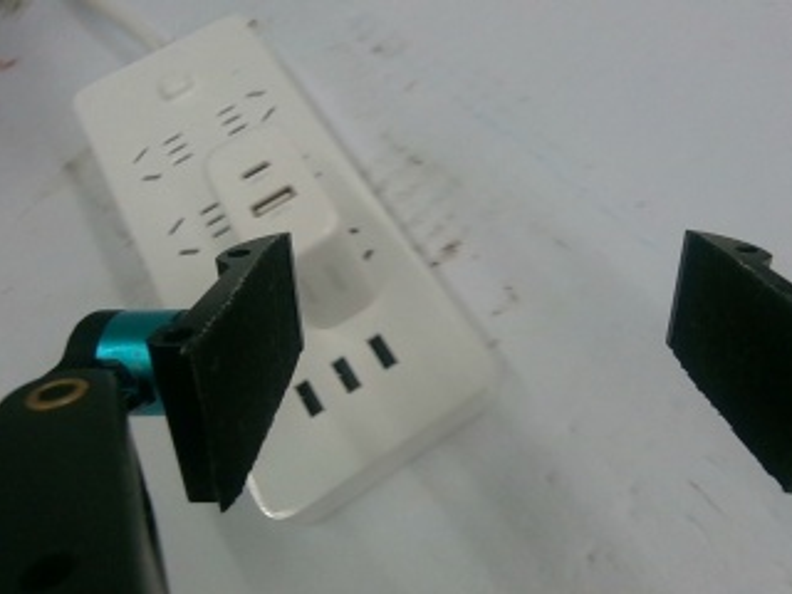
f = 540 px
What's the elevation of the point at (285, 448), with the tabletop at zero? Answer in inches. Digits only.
1.2
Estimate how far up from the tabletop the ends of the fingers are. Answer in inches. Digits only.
3.7
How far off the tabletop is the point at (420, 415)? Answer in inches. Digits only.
1.2
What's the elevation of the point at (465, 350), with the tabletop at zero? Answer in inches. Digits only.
1.2
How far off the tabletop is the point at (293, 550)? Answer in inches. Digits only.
0.0
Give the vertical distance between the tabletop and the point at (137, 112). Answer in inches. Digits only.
1.2
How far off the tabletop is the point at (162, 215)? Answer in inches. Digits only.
1.2
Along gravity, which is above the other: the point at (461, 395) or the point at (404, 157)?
point at (461, 395)
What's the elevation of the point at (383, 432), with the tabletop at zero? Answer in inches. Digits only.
1.2
